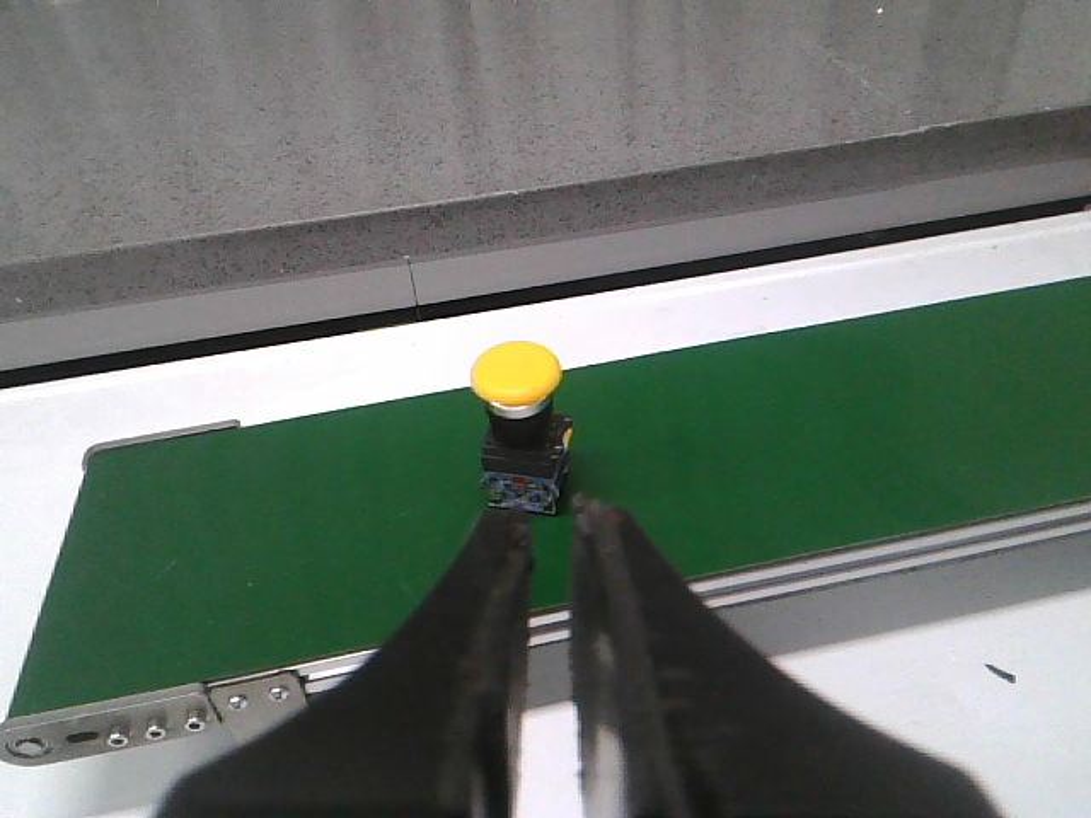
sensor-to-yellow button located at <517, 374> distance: 34 centimeters.
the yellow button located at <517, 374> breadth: 4 centimeters.
